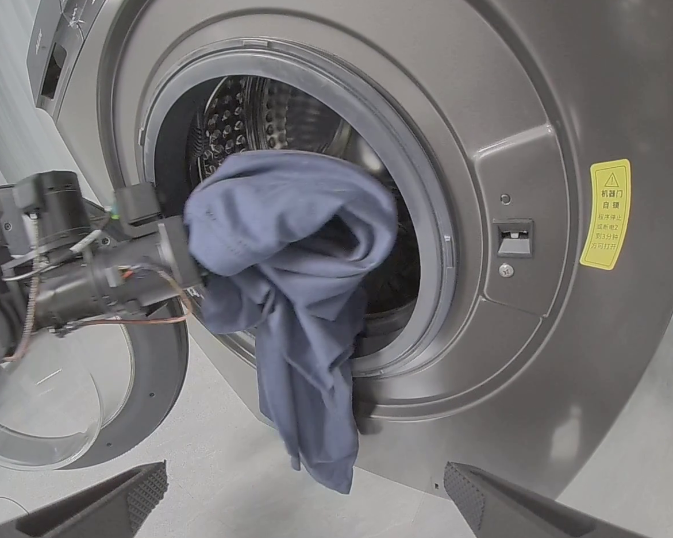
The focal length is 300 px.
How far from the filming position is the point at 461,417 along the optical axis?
0.249 m

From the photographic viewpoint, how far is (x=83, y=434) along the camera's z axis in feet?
1.021

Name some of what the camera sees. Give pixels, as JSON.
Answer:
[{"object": "garment", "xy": [297, 243]}]

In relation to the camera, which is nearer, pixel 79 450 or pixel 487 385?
pixel 487 385

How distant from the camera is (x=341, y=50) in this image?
13.7 centimetres

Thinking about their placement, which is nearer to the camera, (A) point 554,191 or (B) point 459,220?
(A) point 554,191

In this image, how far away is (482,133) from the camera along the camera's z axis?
0.426ft

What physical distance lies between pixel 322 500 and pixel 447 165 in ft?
1.880

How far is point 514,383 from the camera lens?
196mm

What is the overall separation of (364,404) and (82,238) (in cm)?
33.4

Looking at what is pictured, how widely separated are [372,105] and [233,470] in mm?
713

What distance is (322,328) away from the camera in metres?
0.243

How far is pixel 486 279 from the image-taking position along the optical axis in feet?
0.558

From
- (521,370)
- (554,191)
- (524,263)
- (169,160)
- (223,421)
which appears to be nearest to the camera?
(554,191)

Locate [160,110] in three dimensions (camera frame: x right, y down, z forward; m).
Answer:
(-0.135, -0.133, 0.203)

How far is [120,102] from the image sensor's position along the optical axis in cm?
22.5

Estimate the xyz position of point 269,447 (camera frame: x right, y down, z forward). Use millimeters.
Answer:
(-145, 400, 584)
